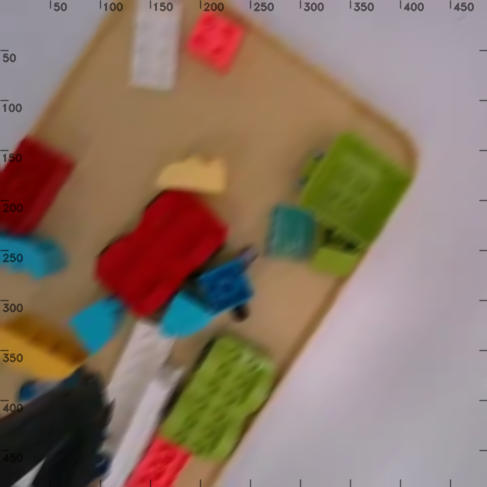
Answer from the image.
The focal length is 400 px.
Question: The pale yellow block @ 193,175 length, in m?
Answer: Roughly 0.046 m.

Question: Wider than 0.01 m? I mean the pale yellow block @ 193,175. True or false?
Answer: True.

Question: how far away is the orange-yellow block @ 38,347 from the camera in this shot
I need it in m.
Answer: Roughly 0.283 m.

